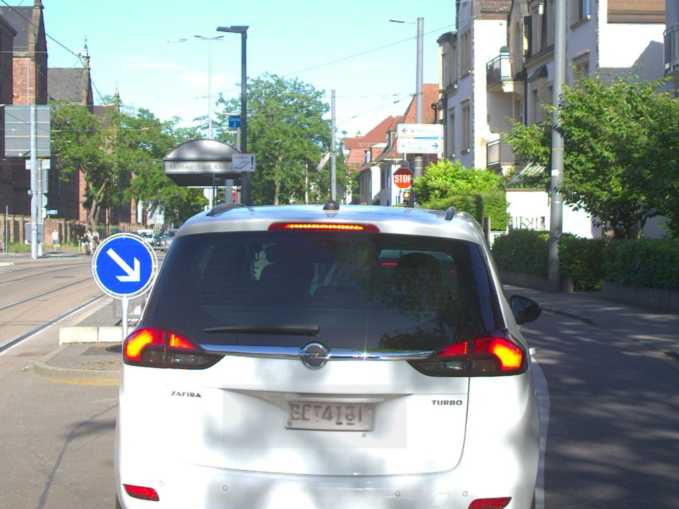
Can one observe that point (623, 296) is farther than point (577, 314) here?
Yes

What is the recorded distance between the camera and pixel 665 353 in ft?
63.9

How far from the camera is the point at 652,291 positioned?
28583mm

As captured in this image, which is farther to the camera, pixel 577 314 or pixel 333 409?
pixel 577 314

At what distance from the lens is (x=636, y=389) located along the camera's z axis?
588 inches

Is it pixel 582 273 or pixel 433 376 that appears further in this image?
pixel 582 273

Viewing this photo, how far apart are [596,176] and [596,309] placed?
773cm

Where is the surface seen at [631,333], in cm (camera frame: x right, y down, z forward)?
(447, 120, 2298)

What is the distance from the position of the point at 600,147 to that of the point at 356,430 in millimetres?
29793

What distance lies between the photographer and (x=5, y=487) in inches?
348

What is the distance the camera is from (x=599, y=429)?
11.9 meters

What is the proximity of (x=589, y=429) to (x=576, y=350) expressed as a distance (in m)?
7.52

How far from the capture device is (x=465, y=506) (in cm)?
578

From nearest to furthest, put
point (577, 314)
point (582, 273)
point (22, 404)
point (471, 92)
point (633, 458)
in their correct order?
point (633, 458) < point (22, 404) < point (577, 314) < point (582, 273) < point (471, 92)

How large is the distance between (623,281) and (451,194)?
26.2m

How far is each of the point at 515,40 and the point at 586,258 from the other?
112 feet

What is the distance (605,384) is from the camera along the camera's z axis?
1536 cm

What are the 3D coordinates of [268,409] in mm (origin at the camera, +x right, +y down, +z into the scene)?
(-277, 605, 5857)

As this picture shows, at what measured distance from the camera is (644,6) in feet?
163

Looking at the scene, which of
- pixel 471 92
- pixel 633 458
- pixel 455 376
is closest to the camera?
pixel 455 376

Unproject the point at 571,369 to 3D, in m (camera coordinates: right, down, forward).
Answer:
(2.61, 1.29, 16.85)

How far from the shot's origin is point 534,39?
217ft

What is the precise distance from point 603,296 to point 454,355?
26584mm
